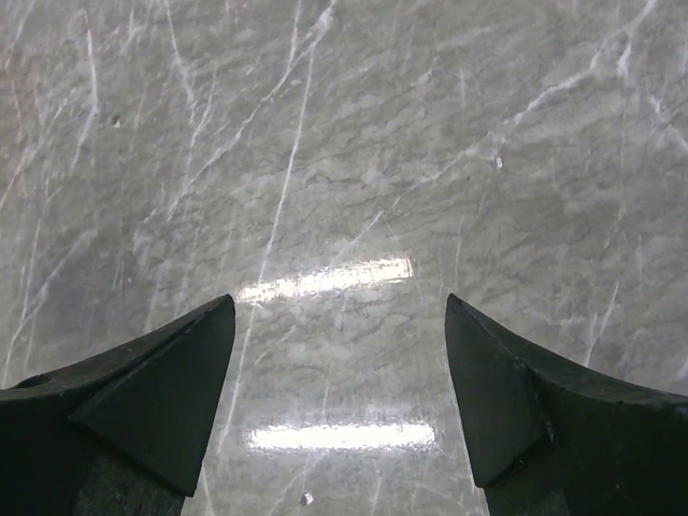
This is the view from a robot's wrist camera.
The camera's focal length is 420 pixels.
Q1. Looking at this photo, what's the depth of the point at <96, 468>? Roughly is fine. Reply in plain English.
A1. The distance between the lens and the point at <96, 468> is 3 inches.

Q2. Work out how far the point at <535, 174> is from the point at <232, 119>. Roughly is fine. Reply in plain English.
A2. The segment joining the point at <535, 174> and the point at <232, 119> has a length of 10 inches.

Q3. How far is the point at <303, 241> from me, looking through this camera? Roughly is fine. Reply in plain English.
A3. The camera depth at the point at <303, 241> is 13 inches.

